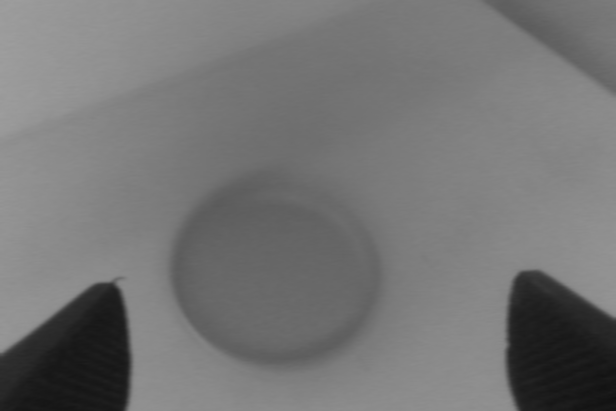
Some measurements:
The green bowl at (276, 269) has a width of 19.0 centimeters.
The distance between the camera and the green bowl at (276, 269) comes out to 57.1 centimeters.
